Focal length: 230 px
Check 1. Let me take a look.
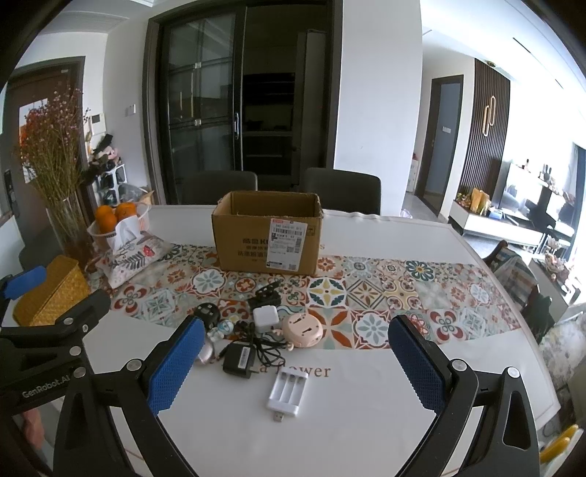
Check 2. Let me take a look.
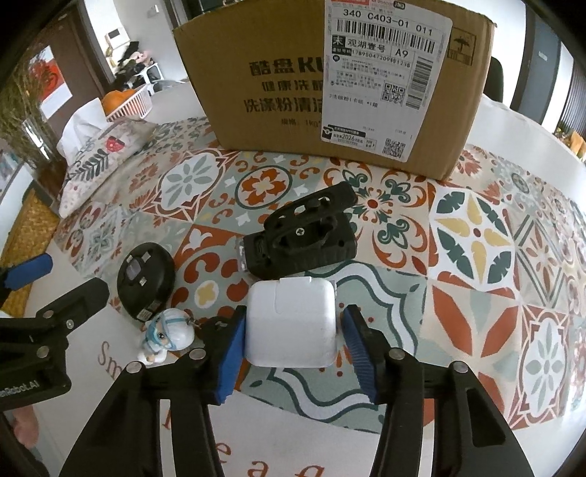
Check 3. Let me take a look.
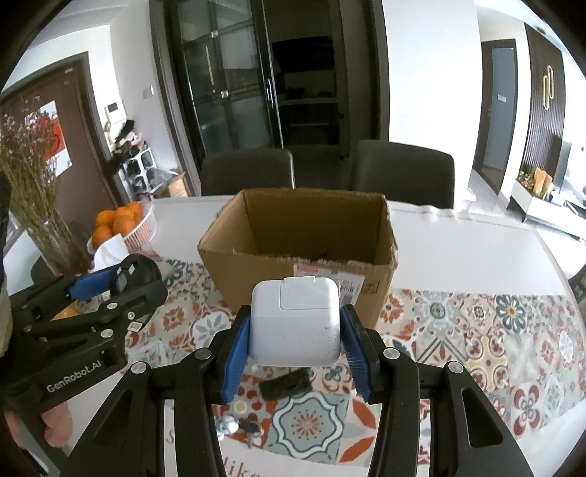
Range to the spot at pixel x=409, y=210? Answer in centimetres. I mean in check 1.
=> ~284.2 cm
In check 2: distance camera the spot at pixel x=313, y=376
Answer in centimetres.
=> ~11.2 cm
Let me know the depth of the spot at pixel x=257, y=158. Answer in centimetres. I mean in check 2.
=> ~20.8 cm
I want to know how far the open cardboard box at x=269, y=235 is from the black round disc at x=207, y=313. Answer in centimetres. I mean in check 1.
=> ~20.3 cm
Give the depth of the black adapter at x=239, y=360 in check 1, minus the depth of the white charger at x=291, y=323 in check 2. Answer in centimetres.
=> 22.3 cm
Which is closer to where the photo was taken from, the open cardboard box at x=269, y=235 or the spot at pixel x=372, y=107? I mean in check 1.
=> The open cardboard box at x=269, y=235
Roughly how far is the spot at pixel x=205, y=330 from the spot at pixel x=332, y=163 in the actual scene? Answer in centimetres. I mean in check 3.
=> ~258.9 cm
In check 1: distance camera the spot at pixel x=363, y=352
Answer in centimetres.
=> ~36.7 cm
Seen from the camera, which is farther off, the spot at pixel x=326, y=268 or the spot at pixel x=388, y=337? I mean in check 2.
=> The spot at pixel x=326, y=268
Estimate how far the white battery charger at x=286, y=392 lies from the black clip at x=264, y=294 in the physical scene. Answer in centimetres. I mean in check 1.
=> ~19.1 cm
